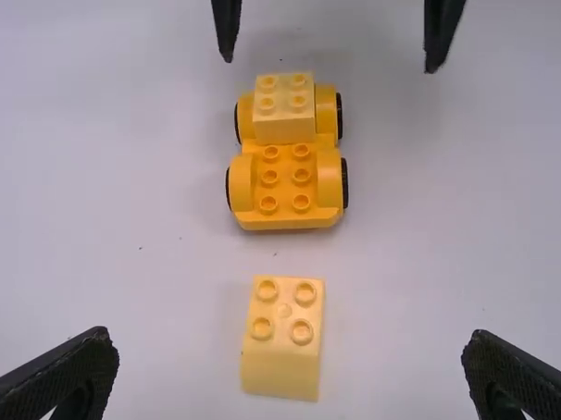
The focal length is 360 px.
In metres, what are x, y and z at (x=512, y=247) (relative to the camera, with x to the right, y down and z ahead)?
(0.114, 0.018, 0.173)

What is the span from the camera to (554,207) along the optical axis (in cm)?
18.1

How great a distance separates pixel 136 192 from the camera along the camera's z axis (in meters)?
0.22

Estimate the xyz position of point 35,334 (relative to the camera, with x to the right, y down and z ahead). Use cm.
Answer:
(-12.5, 6.3, 18.3)

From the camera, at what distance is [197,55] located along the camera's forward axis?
0.28 metres

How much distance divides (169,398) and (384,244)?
0.408 feet

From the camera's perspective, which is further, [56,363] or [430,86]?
[430,86]

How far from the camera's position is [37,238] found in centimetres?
21.4

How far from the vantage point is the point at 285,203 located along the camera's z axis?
0.18 meters

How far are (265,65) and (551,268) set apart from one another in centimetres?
21.9

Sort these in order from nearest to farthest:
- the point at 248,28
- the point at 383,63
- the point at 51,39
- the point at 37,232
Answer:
1. the point at 37,232
2. the point at 383,63
3. the point at 248,28
4. the point at 51,39

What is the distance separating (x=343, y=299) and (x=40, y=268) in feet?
0.55

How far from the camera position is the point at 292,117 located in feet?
0.60

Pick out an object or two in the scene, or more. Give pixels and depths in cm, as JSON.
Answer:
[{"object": "loose block", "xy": [282, 358], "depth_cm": 14.3}]

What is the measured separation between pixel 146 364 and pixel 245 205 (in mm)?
88

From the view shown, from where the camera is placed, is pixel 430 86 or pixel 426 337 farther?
pixel 430 86

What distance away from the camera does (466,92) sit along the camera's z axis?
0.751 feet

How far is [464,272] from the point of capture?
0.17 m
